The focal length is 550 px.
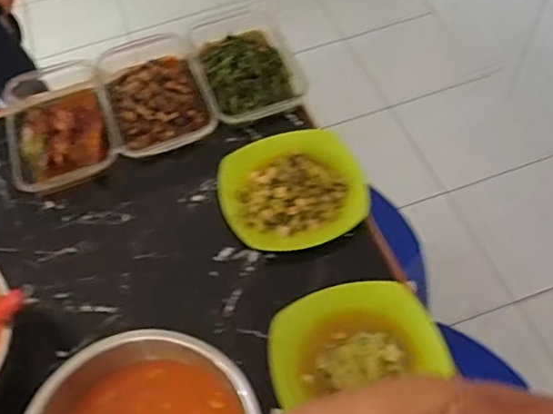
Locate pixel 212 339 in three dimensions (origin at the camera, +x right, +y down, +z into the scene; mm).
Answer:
(-91, 188, 778)

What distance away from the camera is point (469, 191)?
1815 mm

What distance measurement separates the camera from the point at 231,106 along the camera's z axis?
1031 millimetres

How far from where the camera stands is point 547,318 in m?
1.57

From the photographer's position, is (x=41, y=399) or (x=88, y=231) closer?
(x=41, y=399)

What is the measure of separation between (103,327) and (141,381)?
15.0 centimetres

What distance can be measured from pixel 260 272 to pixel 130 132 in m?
0.37

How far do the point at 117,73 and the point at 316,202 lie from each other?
1.690 feet

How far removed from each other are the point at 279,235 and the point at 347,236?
10.7cm

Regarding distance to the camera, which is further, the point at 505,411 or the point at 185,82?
the point at 185,82

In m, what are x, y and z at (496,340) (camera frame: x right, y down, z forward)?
(0.664, 0.405, 1.681)

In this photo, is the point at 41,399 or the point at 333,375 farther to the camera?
the point at 333,375

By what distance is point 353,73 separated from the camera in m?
2.39

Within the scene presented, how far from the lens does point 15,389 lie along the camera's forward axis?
79.9 centimetres

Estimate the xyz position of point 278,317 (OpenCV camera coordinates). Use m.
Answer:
(0.003, 0.156, 0.773)

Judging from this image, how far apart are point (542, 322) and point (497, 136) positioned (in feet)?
1.98

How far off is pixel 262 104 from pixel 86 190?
358mm

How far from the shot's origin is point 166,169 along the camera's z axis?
3.397 ft

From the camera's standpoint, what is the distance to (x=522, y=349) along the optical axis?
1.63 meters

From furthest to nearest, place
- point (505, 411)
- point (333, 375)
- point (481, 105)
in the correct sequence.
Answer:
point (481, 105), point (333, 375), point (505, 411)

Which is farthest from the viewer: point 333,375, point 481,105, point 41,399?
point 481,105

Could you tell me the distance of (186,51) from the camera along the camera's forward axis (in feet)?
3.67

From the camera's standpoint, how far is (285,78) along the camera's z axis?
3.393 feet
